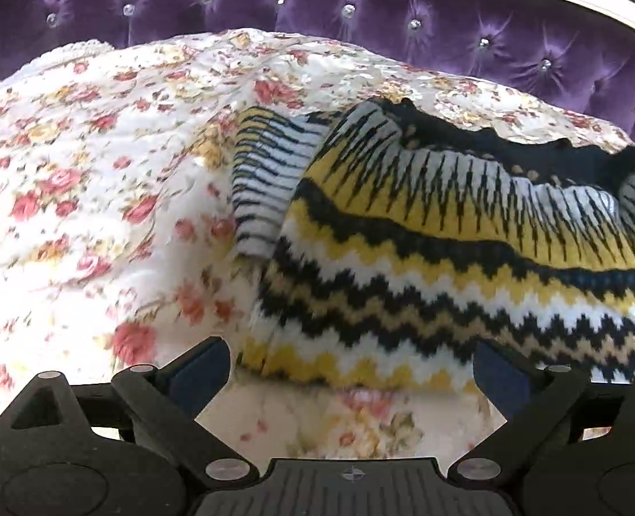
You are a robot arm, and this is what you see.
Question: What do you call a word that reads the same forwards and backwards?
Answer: A word that reads the same both ways is called a palindrome.

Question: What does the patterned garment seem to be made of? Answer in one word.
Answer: Wool

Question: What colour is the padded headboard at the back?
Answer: The headboard is purple.

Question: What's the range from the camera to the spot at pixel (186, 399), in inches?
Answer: 4.2

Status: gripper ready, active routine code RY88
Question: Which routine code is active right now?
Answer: RY88

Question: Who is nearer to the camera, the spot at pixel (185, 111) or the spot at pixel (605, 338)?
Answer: spot at pixel (605, 338)

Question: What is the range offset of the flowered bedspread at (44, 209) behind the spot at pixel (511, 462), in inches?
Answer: 6.2

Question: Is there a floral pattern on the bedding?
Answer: Yes, there is.

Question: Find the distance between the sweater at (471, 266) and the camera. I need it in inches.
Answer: 8.2

